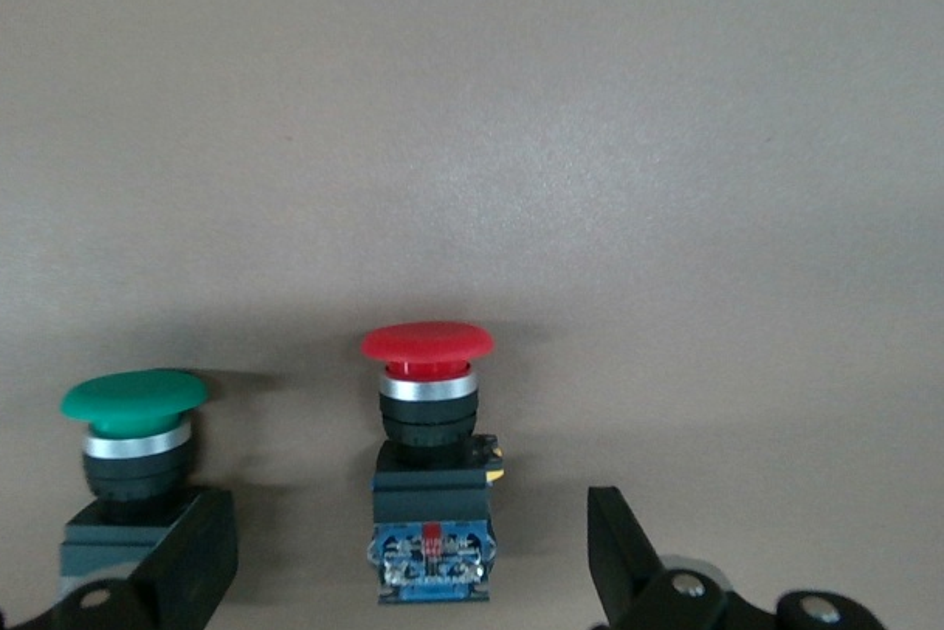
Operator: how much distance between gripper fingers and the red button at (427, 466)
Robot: 1.5 cm
